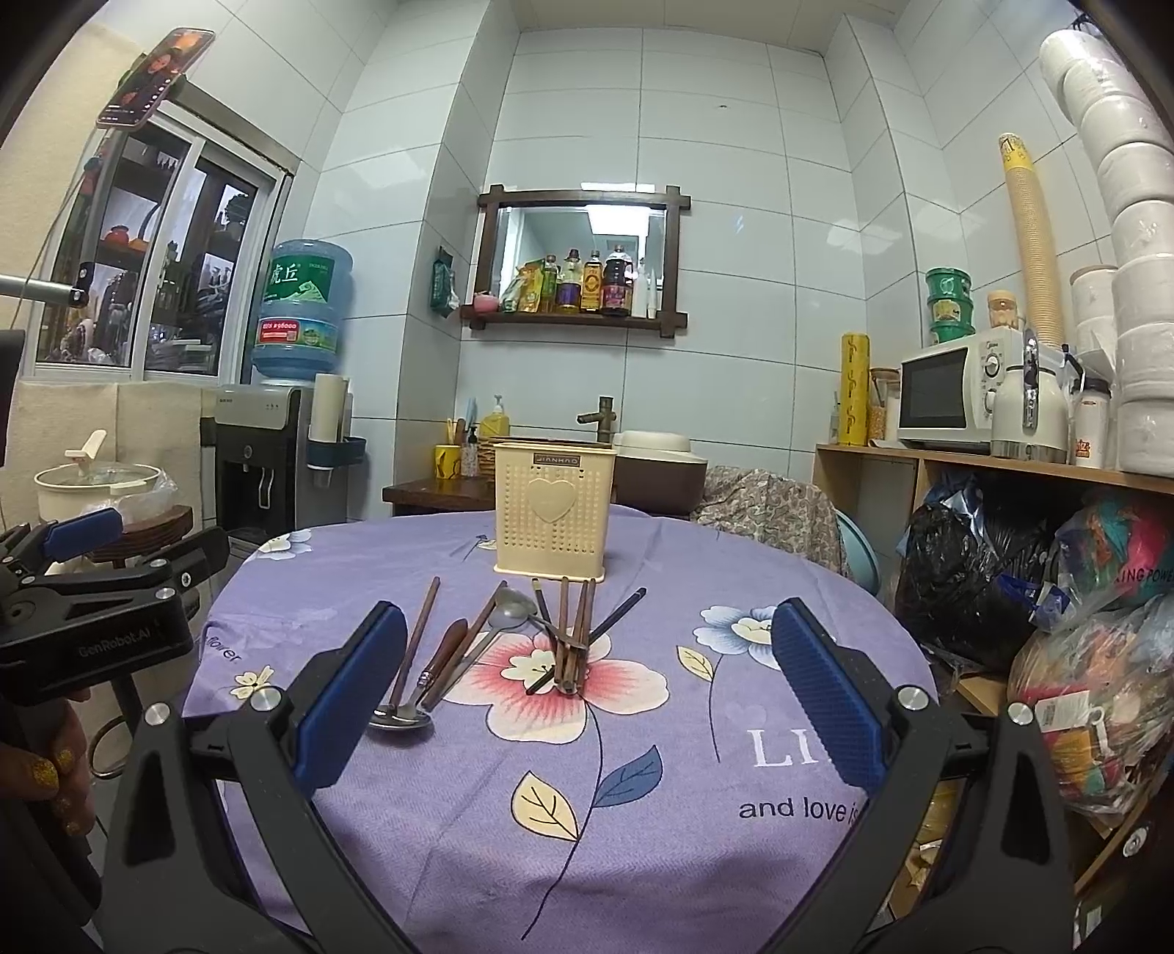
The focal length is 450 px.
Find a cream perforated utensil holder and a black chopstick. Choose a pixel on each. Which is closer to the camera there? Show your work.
Cream perforated utensil holder: at (552, 488), depth ≈ 51.2 cm
Black chopstick: at (621, 610), depth ≈ 43.6 cm
Compare the depths: 43.6 < 51.2
Closer: black chopstick
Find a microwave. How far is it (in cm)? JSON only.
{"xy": [952, 382], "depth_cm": 77.6}
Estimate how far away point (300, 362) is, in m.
0.985
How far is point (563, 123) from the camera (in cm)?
142.1
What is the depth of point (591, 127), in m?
1.411
